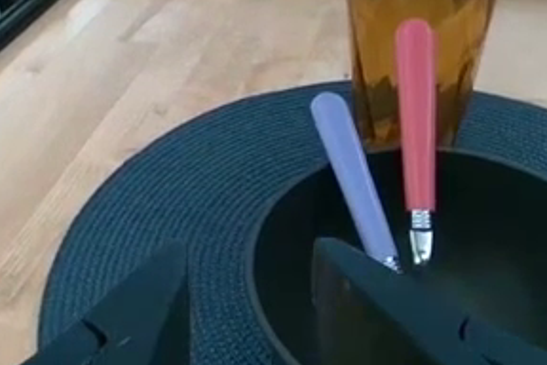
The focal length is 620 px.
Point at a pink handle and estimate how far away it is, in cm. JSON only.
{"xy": [414, 35], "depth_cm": 30.0}
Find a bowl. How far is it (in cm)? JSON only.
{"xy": [536, 267], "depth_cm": 27.0}
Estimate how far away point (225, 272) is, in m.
0.345
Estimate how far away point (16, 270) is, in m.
0.371
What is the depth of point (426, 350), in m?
0.065
